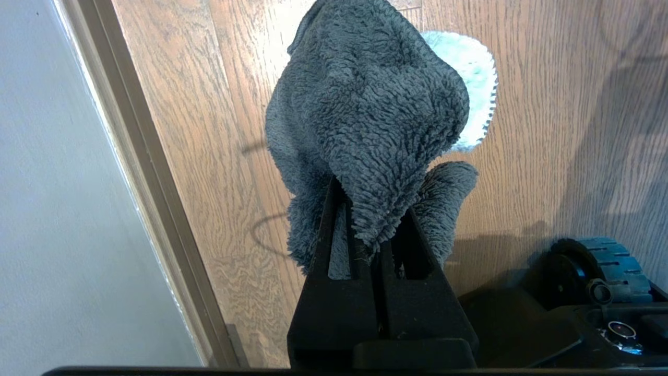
Operator: Which sits in front relative to the camera, the spot at (582, 283) or the spot at (92, 195)?
Robot: The spot at (92, 195) is nearer the lens.
Operator: Distance from camera to the spot at (228, 155) minus distance to the spot at (91, 129): what is it?
Robot: About 11.2cm further away.
Operator: How long would a straight line from the spot at (582, 283) to the spot at (92, 195) be?
Robot: Roughly 60.3cm in a straight line.
Operator: Less than 70cm from the camera: is that where the spot at (512, 18) is? (Y/N)
Robot: Y.
